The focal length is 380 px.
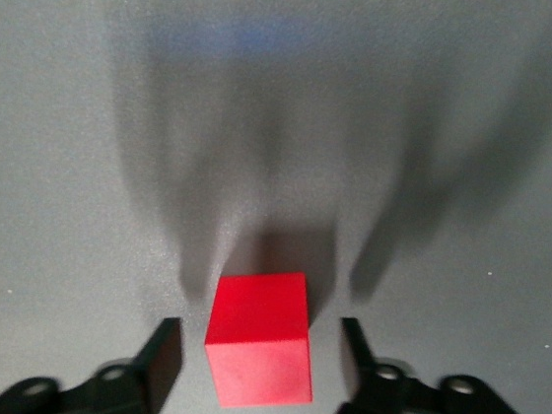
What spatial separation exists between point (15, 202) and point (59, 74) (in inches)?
2.18

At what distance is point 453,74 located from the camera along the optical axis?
0.378 ft

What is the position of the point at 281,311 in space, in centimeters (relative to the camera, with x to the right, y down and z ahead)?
(0.2, 3.7, 13.5)

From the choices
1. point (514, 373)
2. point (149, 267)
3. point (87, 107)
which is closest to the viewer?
point (87, 107)

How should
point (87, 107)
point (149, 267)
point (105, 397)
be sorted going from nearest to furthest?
1. point (105, 397)
2. point (87, 107)
3. point (149, 267)

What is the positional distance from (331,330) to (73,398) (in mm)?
102

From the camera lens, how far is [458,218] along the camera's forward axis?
139 mm

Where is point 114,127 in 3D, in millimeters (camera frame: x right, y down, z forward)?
(-54, -27, 127)

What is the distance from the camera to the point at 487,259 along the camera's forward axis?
14.8 cm

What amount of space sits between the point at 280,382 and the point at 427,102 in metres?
0.105

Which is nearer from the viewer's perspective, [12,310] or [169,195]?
[169,195]

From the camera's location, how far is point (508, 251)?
0.146 meters

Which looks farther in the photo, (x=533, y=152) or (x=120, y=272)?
(x=120, y=272)

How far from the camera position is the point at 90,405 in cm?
10.0

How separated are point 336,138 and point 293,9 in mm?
41

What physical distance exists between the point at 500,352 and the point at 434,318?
0.039 metres

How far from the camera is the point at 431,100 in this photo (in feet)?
0.392

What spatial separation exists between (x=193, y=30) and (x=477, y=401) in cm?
12.8

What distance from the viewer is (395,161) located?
0.425 feet

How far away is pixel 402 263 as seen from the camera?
15.0cm

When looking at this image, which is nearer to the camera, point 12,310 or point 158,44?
point 158,44

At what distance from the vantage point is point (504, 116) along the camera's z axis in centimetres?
12.1

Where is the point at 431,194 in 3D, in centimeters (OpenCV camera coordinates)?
(5.5, -0.4, 13.5)
